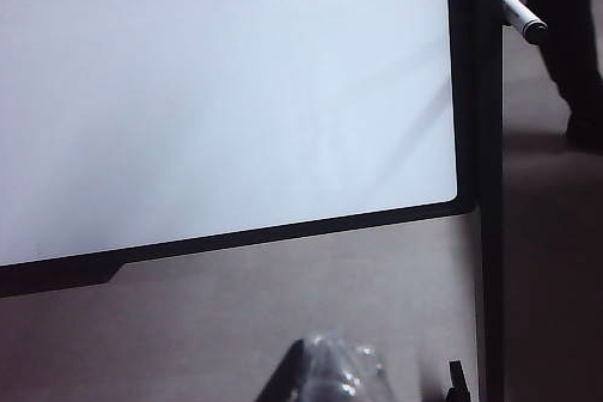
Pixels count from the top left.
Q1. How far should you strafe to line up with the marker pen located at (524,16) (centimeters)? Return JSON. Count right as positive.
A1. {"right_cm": 11.2}

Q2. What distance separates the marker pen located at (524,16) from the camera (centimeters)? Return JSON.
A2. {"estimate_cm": 37.0}

